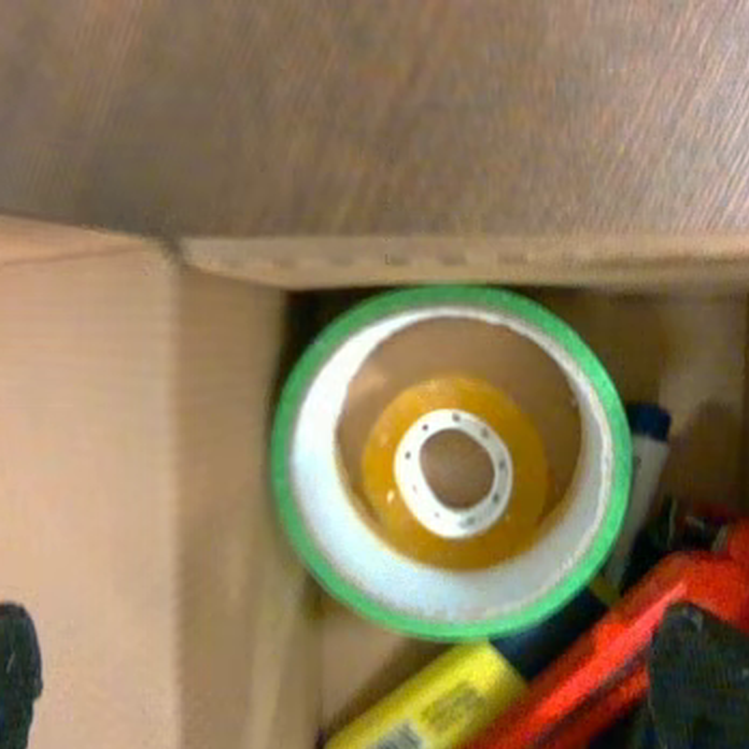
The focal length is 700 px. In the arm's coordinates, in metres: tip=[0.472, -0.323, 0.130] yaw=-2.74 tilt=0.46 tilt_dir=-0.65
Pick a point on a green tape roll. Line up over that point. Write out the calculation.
Green tape roll: pixel (418, 599)
Spot straight below the gripper: (439, 478)
Gap right in the picture: about -0.003 m
Gap up in the picture: about -0.029 m
Picture right, in the arm's axes = (cos(yaw), sin(yaw)) = (cos(-2.74), sin(-2.74)) = (-0.920, -0.391)
Picture up, in the arm's axes = (-sin(yaw), cos(yaw)) = (0.391, -0.920)
Move = gap right * picture right + gap up * picture up = -0.003 * (-0.920, -0.391) + (-0.029) * (0.391, -0.920) = (-0.009, 0.028) m
Goal = tip + move = (0.472, -0.323) + (-0.009, 0.028) = (0.463, -0.295) m
Length of the move = sqrt((-0.009)^2 + 0.028^2) = 0.029 m
Already lined up (within 0.02 m)? 0.029 >= 0.02, so no
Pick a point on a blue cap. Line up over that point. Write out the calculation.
Blue cap: pixel (646, 416)
Spot straight below the gripper: (439, 478)
Gap right in the picture: about 0.059 m
Gap up in the picture: about 0.021 m
Picture right, in the arm's axes = (cos(yaw), sin(yaw)) = (cos(-2.74), sin(-2.74)) = (-0.920, -0.391)
Picture up, in the arm's axes = (-sin(yaw), cos(yaw)) = (0.391, -0.920)
Move = gap right * picture right + gap up * picture up = 0.059 * (-0.920, -0.391) + 0.021 * (0.391, -0.920) = (-0.046, -0.042) m
Goal = tip + move = (0.472, -0.323) + (-0.046, -0.042) = (0.426, -0.365) m
Length of the move = sqrt((-0.046)^2 + (-0.042)^2) = 0.062 m
Already lined up (within 0.02 m)? 0.062 >= 0.02, so no
